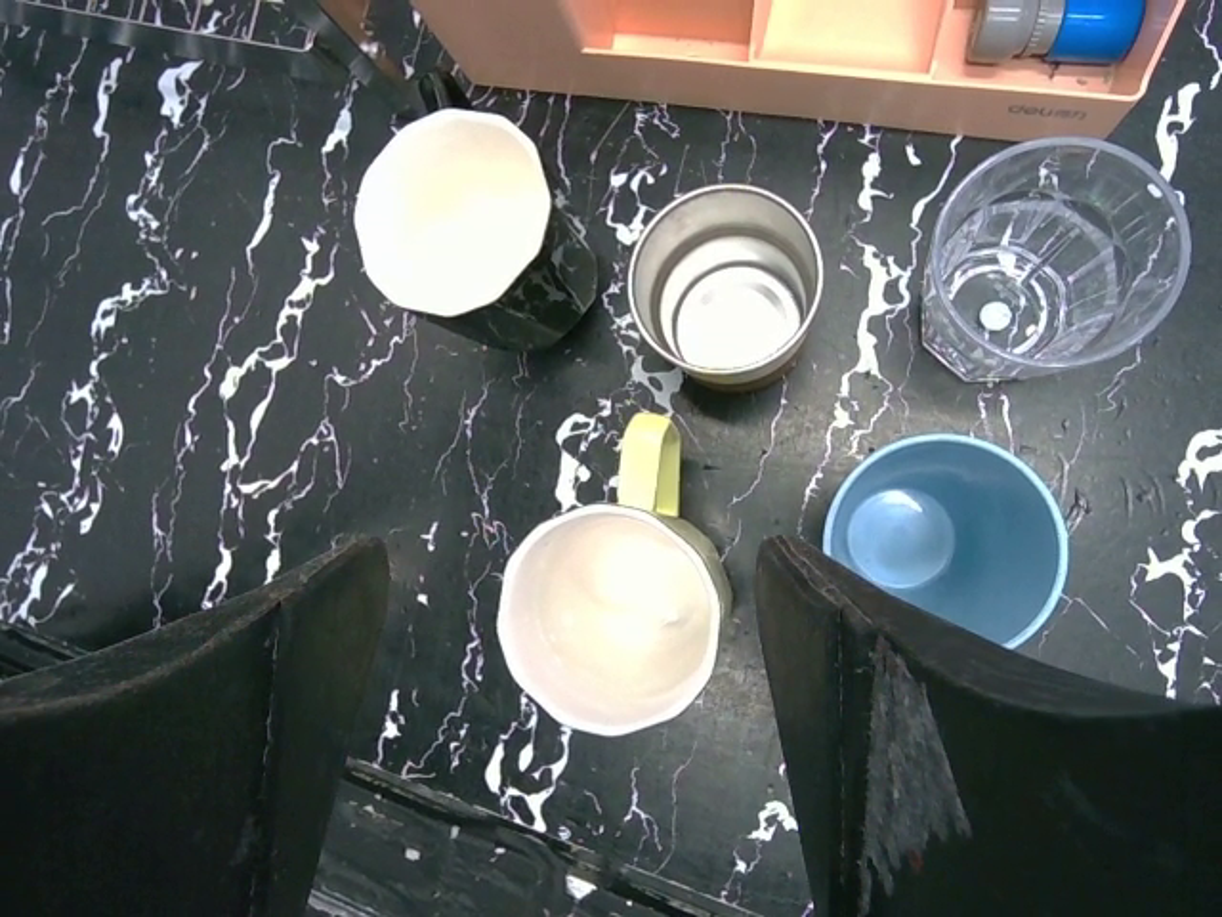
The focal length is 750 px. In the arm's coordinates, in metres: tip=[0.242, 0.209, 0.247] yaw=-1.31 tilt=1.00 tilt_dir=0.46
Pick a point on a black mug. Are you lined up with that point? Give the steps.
Black mug: pixel (468, 243)
Going straight down, the gripper lands at: (677, 541)
Gap right in the image: about -0.083 m
Gap up in the image: about 0.116 m
Image right, in the arm's axes = (cos(yaw), sin(yaw)) = (cos(-1.31), sin(-1.31)) = (0.258, -0.966)
Image up, in the arm's axes = (-sin(yaw), cos(yaw)) = (0.966, 0.258)
Move = gap right * image right + gap up * image up = -0.083 * (0.258, -0.966) + 0.116 * (0.966, 0.258) = (0.091, 0.110) m
Goal = tip + move = (0.242, 0.209) + (0.091, 0.110) = (0.333, 0.319) m
Length of the move = sqrt(0.091^2 + 0.110^2) = 0.143 m
Lined up (within 0.02 m)? 0.143 >= 0.02, so no
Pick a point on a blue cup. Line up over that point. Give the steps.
Blue cup: pixel (944, 520)
Going straight down, the gripper lands at: (677, 541)
Gap right in the image: about 0.105 m
Gap up in the image: about 0.009 m
Image right, in the arm's axes = (cos(yaw), sin(yaw)) = (cos(-1.31), sin(-1.31)) = (0.258, -0.966)
Image up, in the arm's axes = (-sin(yaw), cos(yaw)) = (0.966, 0.258)
Move = gap right * image right + gap up * image up = 0.105 * (0.258, -0.966) + 0.009 * (0.966, 0.258) = (0.036, -0.099) m
Goal = tip + move = (0.242, 0.209) + (0.036, -0.099) = (0.278, 0.110) m
Length of the move = sqrt(0.036^2 + (-0.099)^2) = 0.105 m
Lined up before the move (within 0.02 m)? 0.105 >= 0.02, so no
